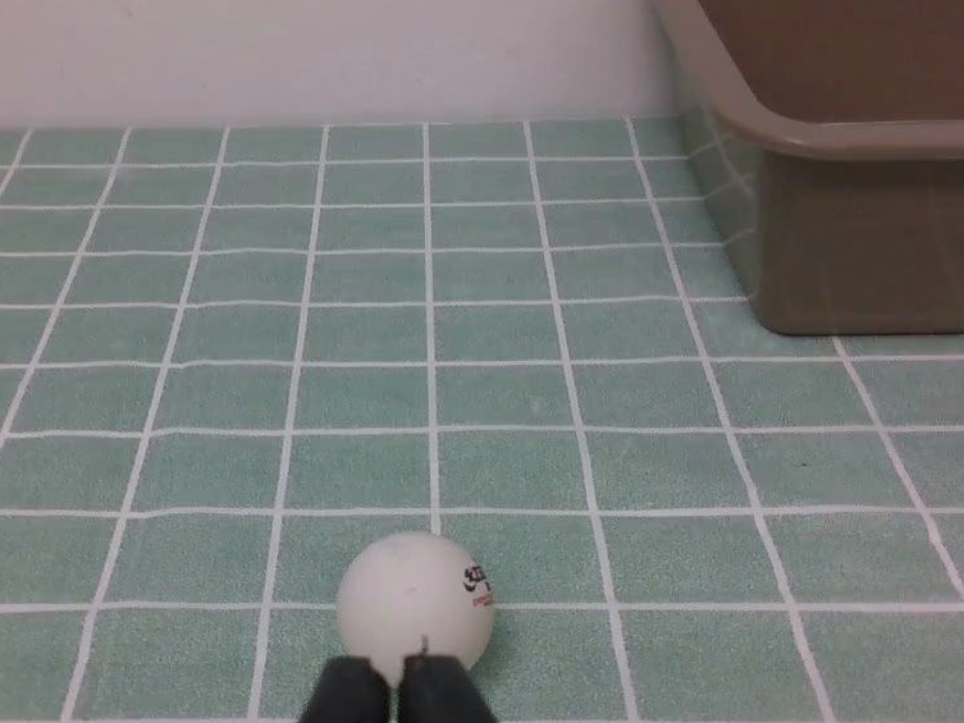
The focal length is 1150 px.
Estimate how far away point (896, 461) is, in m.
0.345
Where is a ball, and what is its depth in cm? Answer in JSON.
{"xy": [416, 590], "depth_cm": 27.0}
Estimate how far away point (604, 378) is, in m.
0.381
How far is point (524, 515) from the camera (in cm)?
33.1
